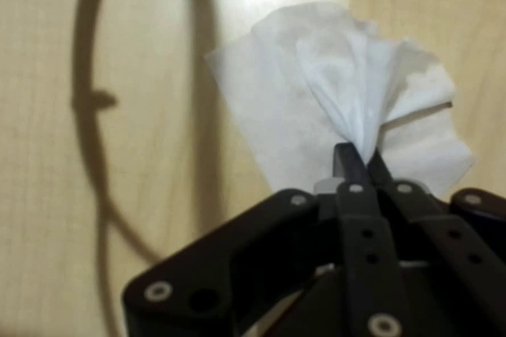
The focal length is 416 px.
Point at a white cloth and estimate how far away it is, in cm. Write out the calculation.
Pixel: (282, 104)
Edges: (222, 95), (451, 100)
Size in the image = sqrt((451 - 222)^2 + (100 - 95)^2) = 229 px
Real size: about 9.3 cm
Distance = focal length * real size / size in the image = 416 * 9.3 / 229 = 16.9 cm
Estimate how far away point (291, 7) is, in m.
0.17
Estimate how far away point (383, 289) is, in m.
0.08
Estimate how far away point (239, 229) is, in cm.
10.7
